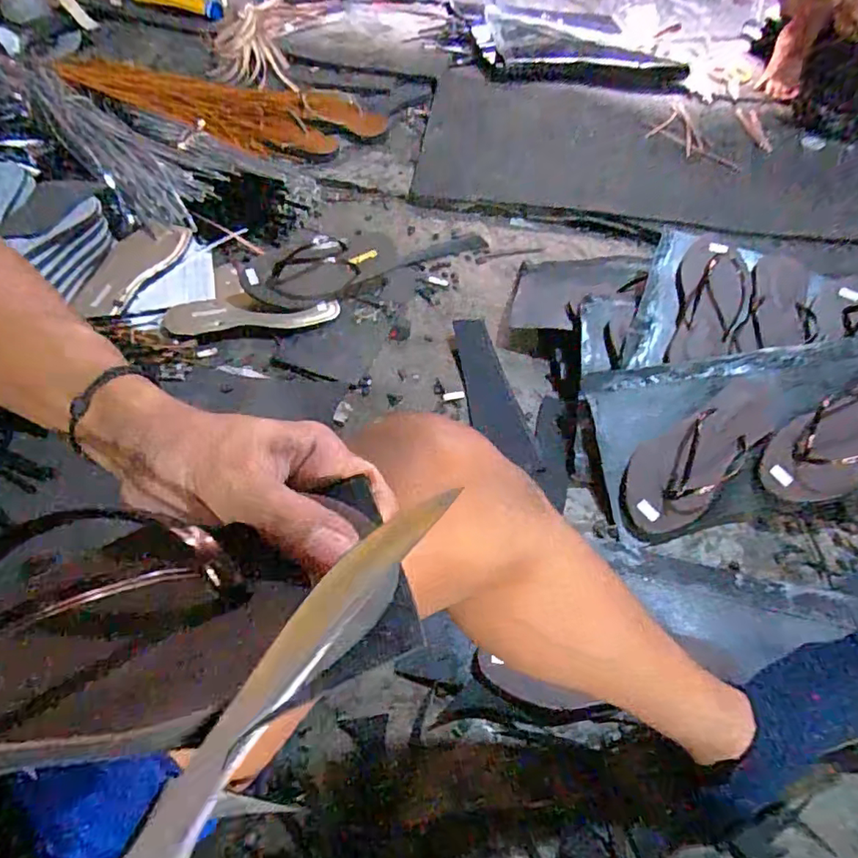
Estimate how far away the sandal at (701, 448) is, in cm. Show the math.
Opposite edges: (624, 511), (781, 405)
Physical span ≈ 22.3 cm
Span in pixels = sqrt((781 - 624)^2 + (511 - 405)^2) = 189 px
Focal length ≈ 550 px
Depth = focal length * physical span / span in pixels = 550 * 22.3 / 189 = 64.9 cm
